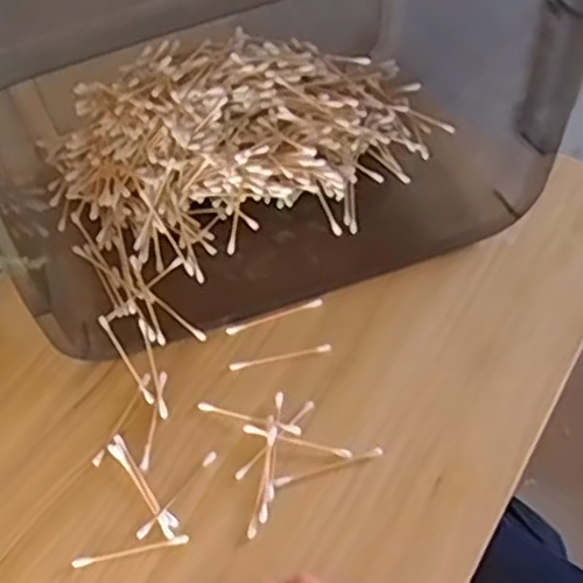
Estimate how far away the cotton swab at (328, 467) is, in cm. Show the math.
Edges: (272, 485), (382, 449)
Physical size ≈ 7.6 cm
Apparent size = √((382 − 272)² + (485 − 449)²) = 116 px
Focal length ≈ 780 px
Distance = focal length × physical size ÷ apparent size = 780 × 7.6 ÷ 116 = 51.1 cm
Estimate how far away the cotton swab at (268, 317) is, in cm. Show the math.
Edges: (225, 333), (322, 300)
Physical size ≈ 7.5 cm
Apparent size = √((322 − 225)² + (333 − 300)²) = 102 px
Distance = focal length × physical size ÷ apparent size = 780 × 7.5 ÷ 102 = 57.4 cm
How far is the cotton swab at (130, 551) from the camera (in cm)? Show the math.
Edges: (70, 564), (189, 538)
Physical size ≈ 7.5 cm
Apparent size = √((189 − 70)² + (564 − 538)²) = 122 px
Distance = focal length × physical size ÷ apparent size = 780 × 7.5 ÷ 122 = 48.0 cm
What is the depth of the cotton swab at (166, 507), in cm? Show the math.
Edges: (216, 451), (137, 539)
Physical size ≈ 7.5 cm
Apparent size = √((216 − 137)² + (539 − 451)²) = 118 px
Distance = focal length × physical size ÷ apparent size = 780 × 7.5 ÷ 118 = 49.6 cm
